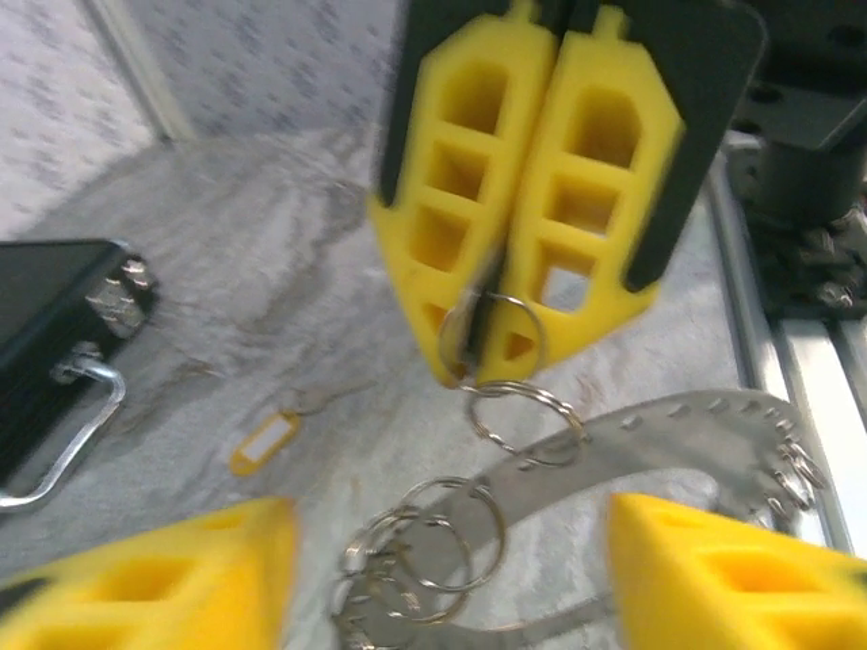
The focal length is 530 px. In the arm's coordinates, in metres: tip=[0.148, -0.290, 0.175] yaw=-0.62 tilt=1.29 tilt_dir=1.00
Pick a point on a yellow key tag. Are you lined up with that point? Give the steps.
Yellow key tag: pixel (264, 443)
Where the gripper would land if it went straight down: below the picture
Offset right in the picture ≈ -0.139 m
Offset up in the picture ≈ 0.144 m
Picture right, in the arm's axes = (cos(yaw), sin(yaw)) = (cos(-0.62), sin(-0.62)) = (0.814, -0.581)
Picture up, in the arm's axes = (-sin(yaw), cos(yaw)) = (0.581, 0.814)
Move = offset right · picture right + offset up · picture up = -0.139 · (0.814, -0.581) + 0.144 · (0.581, 0.814) = (-0.029, 0.198) m
Target = tip + move = (0.148, -0.290) + (-0.029, 0.198) = (0.119, -0.092) m
Distance to move = √((-0.029)² + 0.198²) = 0.200 m
Lined up (within 0.02 m)? 0.200 ≥ 0.02, so no
